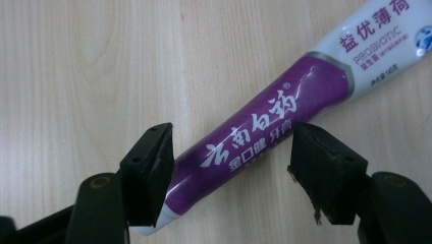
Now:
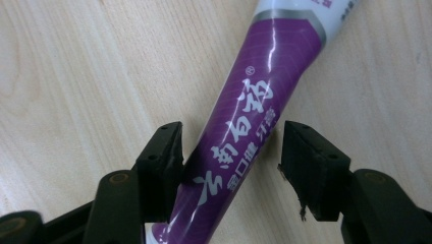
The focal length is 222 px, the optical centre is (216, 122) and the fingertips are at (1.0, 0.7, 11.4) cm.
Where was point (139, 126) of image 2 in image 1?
[178, 114]
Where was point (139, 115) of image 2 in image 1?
[181, 106]
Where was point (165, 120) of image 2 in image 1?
[201, 115]
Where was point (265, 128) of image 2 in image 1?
[279, 133]
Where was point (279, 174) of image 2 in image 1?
[289, 176]
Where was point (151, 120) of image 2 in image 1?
[189, 111]
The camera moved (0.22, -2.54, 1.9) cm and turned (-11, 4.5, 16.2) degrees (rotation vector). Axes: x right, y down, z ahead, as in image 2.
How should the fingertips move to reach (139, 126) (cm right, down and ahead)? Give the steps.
Same point in image 1: (178, 114)
Lens distortion: small
Without the rotation = (178, 114) rotated by (11, -4.5, -16.2) degrees = (152, 85)
Shift in y = 85 − 126 = -41 px
Pixels from centre = 85 − 122 = -37 px
Depth = (focal length × move down − pixels from centre × move ahead) ÷ shift = (222 × (-2.54) − (-37) × 1.9) ÷ (-41) = (-563.88 − (-70.3)) ÷ (-41) = -493.58 ÷ (-41) = 12.0 cm
Right of the camera = (x − centre x) × depth ÷ focal length = (139 − 216) × 12.0 ÷ 222 = -4.2 cm
Down from the camera = (y − centre y) × depth ÷ focal length = (126 − 122) × 12.0 ÷ 222 = 0.2 cm
From the fingertips = (right, down, depth) − fingertips = (-4.2, 0.2, 12.0) − (1.0, 0.7, 11.4) = (-5.2, -0.5, 0.6) cm
Would the fingertips close on that exact spot? no
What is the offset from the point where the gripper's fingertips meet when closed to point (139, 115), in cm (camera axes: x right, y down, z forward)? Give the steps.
Same point in image 1: (181, 106)
Lens distortion: small
Without the rotation = (181, 106) rotated by (11, -4.5, -16.2) degrees = (152, 76)
Shift in y = 76 − 115 = -39 px
Pixels from centre = 76 − 122 = -46 px
Depth = (focal length × move down − pixels from centre × move ahead) ÷ shift = (222 × (-2.54) − (-46) × 1.9) ÷ (-39) = (-563.88 − (-87.4)) ÷ (-39) = -476.48 ÷ (-39) = 12.2 cm
Right of the camera = (x − centre x) × depth ÷ focal length = (139 − 216) × 12.2 ÷ 222 = -4.2 cm
Down from the camera = (y − centre y) × depth ÷ focal length = (115 − 122) × 12.2 ÷ 222 = -0.4 cm
From the fingertips = (right, down, depth) − fingertips = (-4.2, -0.4, 12.2) − (1.0, 0.7, 11.4) = (-5.2, -1.1, 0.8) cm
Would the fingertips close on that exact spot? no
